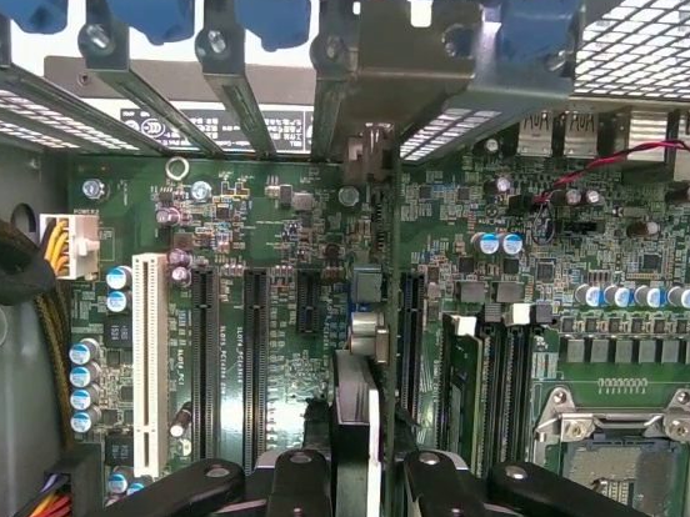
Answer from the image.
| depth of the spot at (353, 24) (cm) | 8.6 |
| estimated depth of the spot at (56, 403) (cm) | 19.2 |
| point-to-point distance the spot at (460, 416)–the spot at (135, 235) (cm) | 14.5 |
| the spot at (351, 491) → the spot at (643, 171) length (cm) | 16.1 |
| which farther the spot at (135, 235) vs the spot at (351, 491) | spot at (135, 235) |
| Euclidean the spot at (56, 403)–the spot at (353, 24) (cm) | 18.6 |
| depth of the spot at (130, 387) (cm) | 19.4 |
